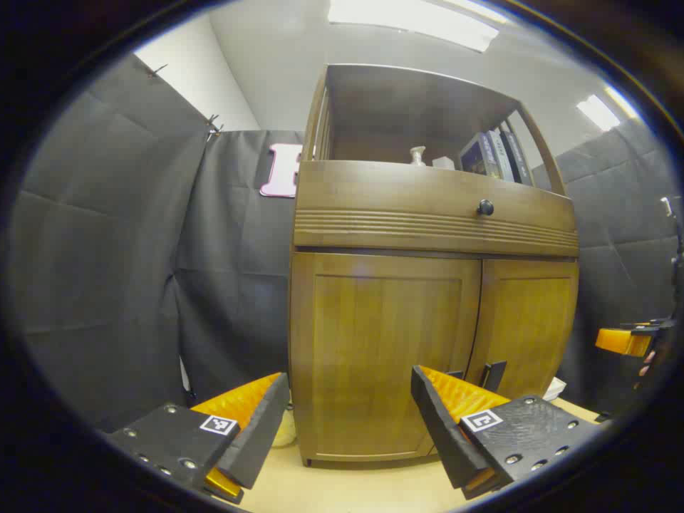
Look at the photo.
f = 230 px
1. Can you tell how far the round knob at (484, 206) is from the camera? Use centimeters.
about 30.8 cm
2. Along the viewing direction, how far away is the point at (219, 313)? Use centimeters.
about 78.7 cm
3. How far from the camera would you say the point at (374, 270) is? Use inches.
about 12.5 in
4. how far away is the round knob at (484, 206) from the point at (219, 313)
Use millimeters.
about 927 mm
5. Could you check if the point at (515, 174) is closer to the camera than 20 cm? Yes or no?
no
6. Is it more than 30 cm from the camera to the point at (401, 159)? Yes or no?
yes
